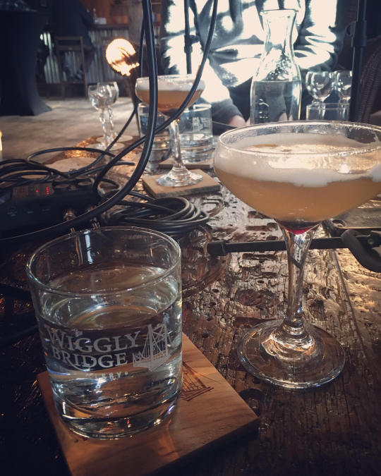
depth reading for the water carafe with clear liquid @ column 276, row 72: 41 in
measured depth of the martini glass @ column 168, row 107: 39 in
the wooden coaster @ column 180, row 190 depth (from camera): 35 in
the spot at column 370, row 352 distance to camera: 23 in
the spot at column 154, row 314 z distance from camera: 21 in
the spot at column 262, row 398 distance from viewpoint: 22 in
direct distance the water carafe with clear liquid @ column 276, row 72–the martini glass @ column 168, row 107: 8 in
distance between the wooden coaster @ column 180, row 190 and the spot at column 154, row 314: 16 in
